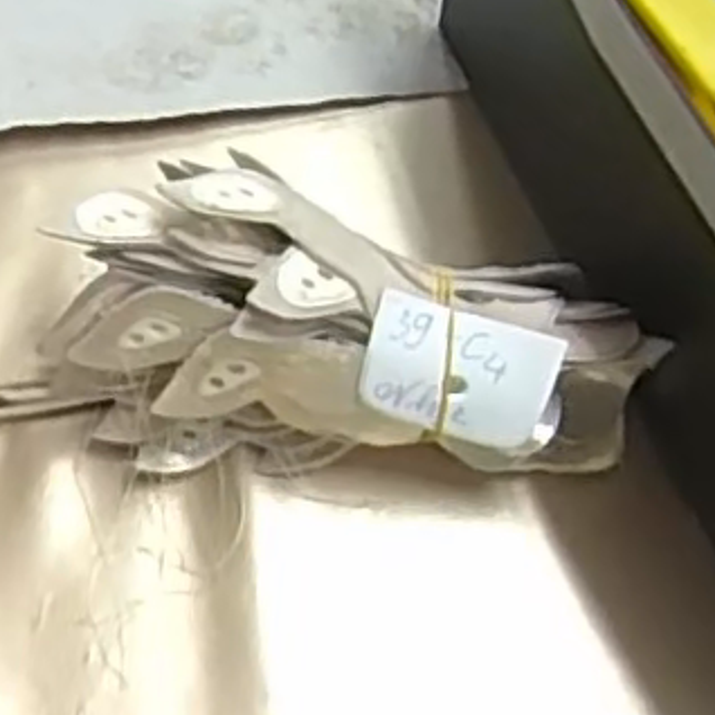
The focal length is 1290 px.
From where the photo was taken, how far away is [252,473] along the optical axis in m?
0.394

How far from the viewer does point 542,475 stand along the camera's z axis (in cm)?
40.4

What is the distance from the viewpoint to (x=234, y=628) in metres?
0.372

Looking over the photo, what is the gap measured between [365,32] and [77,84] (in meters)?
0.112

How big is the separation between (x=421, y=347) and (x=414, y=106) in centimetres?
13.3

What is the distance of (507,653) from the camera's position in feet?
1.241

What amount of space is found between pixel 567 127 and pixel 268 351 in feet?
0.474

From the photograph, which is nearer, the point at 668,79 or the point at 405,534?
the point at 668,79

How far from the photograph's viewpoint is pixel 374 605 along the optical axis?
381 millimetres

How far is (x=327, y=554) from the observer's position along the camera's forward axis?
38.8 centimetres

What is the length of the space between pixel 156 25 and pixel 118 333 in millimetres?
161

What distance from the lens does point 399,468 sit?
40.2 centimetres

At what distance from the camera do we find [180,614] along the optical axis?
37.2 cm

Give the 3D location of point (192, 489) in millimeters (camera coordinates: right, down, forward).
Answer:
(-50, 39, 389)

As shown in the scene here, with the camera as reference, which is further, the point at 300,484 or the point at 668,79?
the point at 300,484

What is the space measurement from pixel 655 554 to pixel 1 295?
21.4cm

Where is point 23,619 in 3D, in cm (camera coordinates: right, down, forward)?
(-9.5, 7.4, 36.6)

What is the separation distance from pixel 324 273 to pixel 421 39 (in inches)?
6.42

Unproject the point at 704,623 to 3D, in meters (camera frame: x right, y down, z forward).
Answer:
(0.097, 0.074, 0.390)

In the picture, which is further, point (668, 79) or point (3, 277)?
point (3, 277)

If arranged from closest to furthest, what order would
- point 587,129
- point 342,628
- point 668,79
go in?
point 668,79 < point 342,628 < point 587,129

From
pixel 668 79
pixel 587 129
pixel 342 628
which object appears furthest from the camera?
pixel 587 129

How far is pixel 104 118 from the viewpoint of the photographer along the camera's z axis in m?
0.446
